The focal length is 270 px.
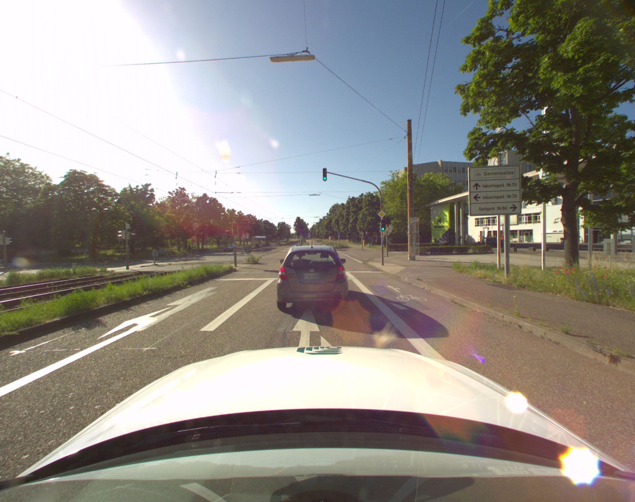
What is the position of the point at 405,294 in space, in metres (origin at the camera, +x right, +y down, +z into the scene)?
(2.70, 1.29, 8.41)

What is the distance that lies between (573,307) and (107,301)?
10.7m

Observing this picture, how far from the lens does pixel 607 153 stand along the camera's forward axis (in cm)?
928

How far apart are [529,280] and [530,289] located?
3.29 feet

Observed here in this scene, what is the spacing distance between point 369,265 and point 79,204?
130ft

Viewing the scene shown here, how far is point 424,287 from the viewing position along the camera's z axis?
9.57 metres

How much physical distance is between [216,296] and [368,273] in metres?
8.34

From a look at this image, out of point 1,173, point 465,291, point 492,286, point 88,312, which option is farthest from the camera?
point 1,173

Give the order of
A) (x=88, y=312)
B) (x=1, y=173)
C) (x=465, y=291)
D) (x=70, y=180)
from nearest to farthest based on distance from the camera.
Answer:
(x=88, y=312) → (x=465, y=291) → (x=70, y=180) → (x=1, y=173)

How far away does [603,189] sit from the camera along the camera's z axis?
1074 cm

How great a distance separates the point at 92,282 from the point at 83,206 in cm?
3259

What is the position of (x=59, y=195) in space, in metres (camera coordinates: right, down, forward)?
(-34.45, -7.39, 36.07)

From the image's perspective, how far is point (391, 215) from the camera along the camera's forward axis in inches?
2155

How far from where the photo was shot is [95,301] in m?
6.19

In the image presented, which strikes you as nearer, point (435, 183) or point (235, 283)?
point (235, 283)

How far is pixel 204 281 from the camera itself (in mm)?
11729

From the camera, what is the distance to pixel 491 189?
10062 mm

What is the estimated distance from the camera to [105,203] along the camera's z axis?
128 ft

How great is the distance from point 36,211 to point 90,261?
1036cm

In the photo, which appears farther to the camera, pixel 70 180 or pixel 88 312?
pixel 70 180

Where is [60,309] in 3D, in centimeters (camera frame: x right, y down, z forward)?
(-536, 119, 572)

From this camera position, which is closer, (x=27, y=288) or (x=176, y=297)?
(x=176, y=297)

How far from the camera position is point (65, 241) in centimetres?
3677
